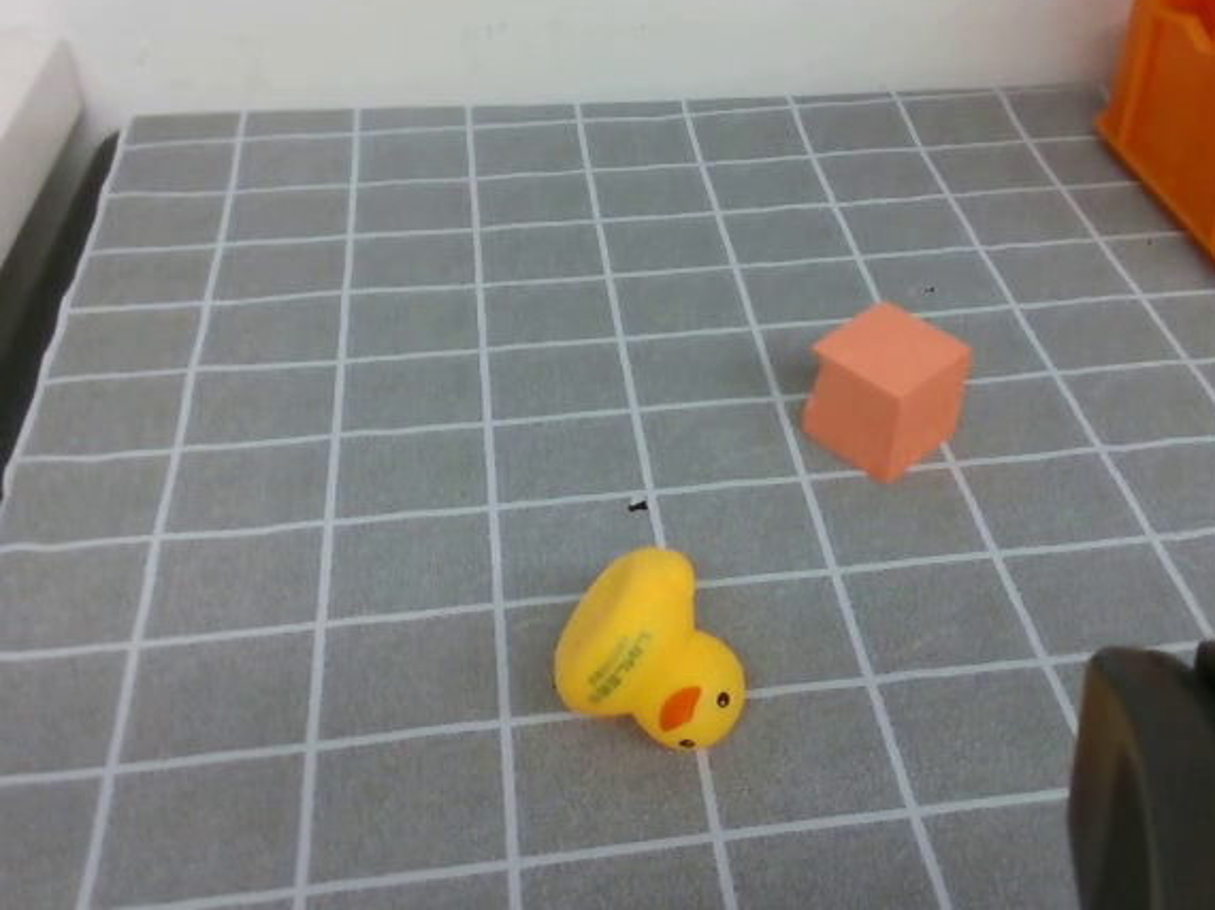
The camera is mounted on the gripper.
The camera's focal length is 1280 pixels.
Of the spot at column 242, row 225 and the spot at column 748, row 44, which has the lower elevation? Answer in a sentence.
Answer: The spot at column 242, row 225 is lower.
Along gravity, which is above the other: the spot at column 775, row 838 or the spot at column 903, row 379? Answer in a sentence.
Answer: It's the spot at column 903, row 379.
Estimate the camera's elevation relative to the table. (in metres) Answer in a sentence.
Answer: It's 0.288 meters up.
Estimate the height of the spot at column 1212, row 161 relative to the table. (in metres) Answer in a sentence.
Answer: It's 0.037 meters up.
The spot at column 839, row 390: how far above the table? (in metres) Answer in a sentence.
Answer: It's 0.026 meters up.
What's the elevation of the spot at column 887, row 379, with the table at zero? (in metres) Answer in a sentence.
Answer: Its height is 0.038 meters.
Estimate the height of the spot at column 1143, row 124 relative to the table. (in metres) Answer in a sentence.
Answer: It's 0.025 meters up.
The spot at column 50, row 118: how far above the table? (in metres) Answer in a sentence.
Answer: It's 0.016 meters up.
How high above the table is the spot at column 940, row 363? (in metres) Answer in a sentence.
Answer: It's 0.038 meters up.
